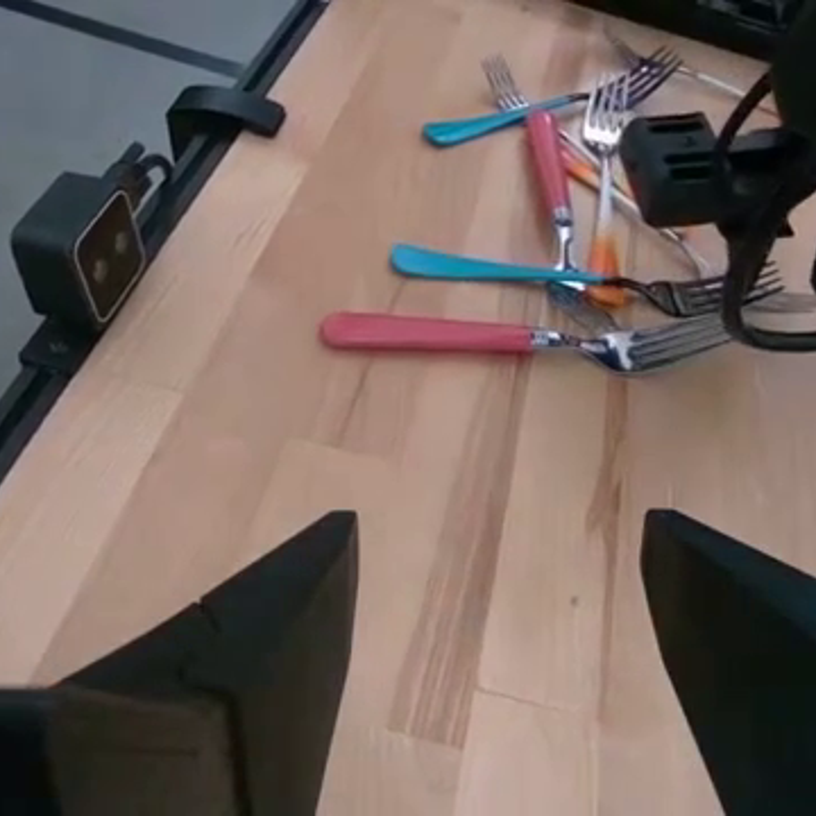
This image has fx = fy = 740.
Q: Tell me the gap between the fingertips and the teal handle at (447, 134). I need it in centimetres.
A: Around 37.6 cm, I'd say.
